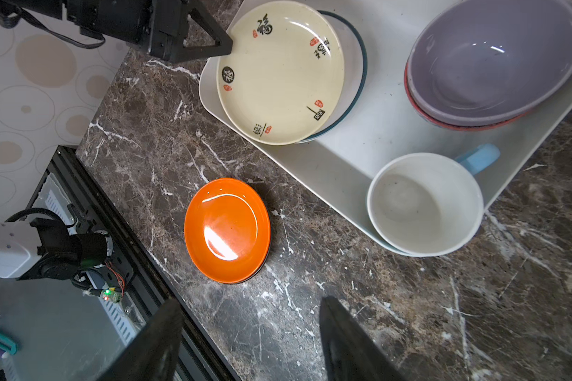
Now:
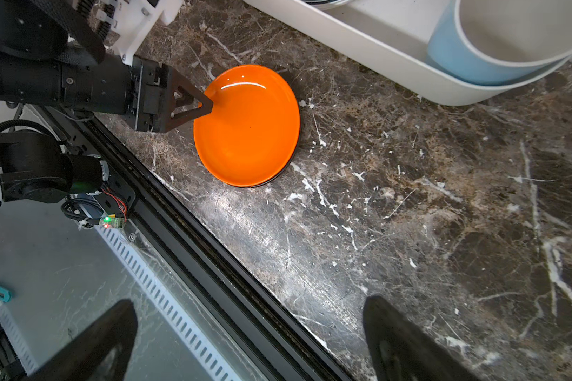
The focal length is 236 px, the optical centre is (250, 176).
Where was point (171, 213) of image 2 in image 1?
[162, 291]
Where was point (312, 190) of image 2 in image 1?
[281, 291]
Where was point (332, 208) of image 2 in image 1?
[297, 311]
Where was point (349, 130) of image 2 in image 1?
[312, 242]
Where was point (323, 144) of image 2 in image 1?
[291, 251]
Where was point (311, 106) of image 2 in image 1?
[282, 216]
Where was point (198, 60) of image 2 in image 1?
[193, 161]
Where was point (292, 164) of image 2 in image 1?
[265, 264]
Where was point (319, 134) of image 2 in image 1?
[288, 242]
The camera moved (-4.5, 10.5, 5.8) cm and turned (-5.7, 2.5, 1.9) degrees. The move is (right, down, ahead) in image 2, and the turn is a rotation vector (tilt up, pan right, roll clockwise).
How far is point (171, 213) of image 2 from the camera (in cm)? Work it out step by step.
Same point in image 1: (162, 291)
Lens distortion: small, but non-square pixels can throw off triangulation
Depth by eye ≈ 38.9 cm
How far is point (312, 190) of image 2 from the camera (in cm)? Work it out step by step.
Same point in image 1: (281, 291)
Lens distortion: small, but non-square pixels can throw off triangulation
Depth by eye ≈ 30.2 cm
